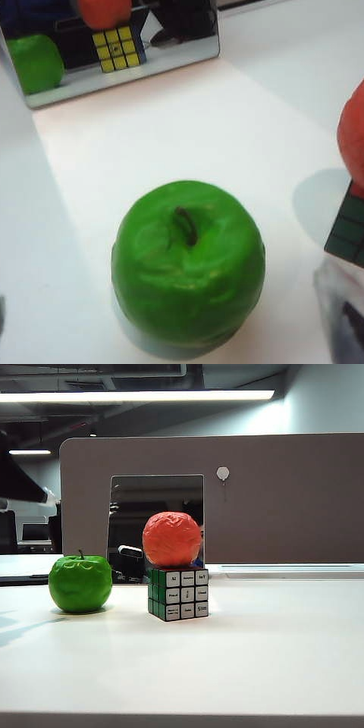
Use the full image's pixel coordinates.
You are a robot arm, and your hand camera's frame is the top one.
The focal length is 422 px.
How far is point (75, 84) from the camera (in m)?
0.38
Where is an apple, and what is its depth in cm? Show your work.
Position in the image: (188, 263)
Endpoints: (111, 270), (265, 270)
Size in pixels = 265 - 111 = 154 px
Actual size ≈ 7.4 cm
Distance from the camera = focal length · actual size / size in pixels = 422 · 7.4 / 154 = 20.3 cm
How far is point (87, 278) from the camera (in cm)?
25.7
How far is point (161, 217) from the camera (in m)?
0.21
